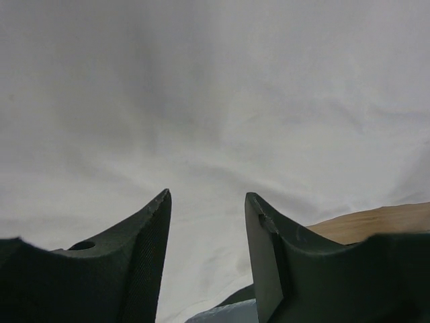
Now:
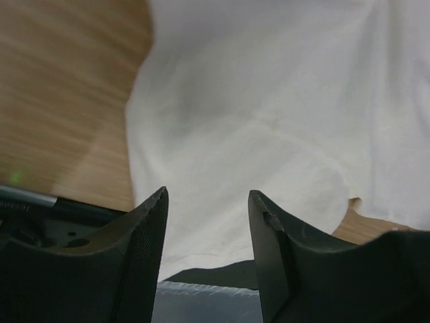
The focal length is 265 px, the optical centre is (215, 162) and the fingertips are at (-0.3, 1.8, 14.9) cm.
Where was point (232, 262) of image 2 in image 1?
[223, 299]
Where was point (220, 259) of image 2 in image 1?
[211, 301]
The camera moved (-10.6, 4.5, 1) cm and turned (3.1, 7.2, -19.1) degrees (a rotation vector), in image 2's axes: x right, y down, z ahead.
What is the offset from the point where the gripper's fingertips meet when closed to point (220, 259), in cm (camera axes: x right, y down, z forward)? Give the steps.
Match in image 1: (211, 301)
Lens distortion: small
With the camera's turn undone = (211, 301) rotated by (-3.1, -7.2, 19.1) degrees = (127, 308)
Disparity in x = 127 - 220 = -93 px
Pixels from centre = 127 - 215 = -88 px
Depth = (focal length * move right - pixels from centre * move ahead) / disparity = (265 * (-10.6) - (-88) * 1) / (-93) = (-2809 - (-88)) / (-93) = -2721 / (-93) = 29.3 cm
Right of the camera = (x - centre x) * depth / focal length = (220 - 215) * 29.3 / 265 = 0.6 cm
Down from the camera = (y - centre y) * depth / focal length = (259 - 162) * 29.3 / 265 = 10.7 cm
From the fingertips = (right, down, depth) - fingertips = (0.6, 10.7, 29.3) - (-0.3, 1.8, 14.9) = (0.9, 8.9, 14.4) cm
Is that point where the fingertips would close? no
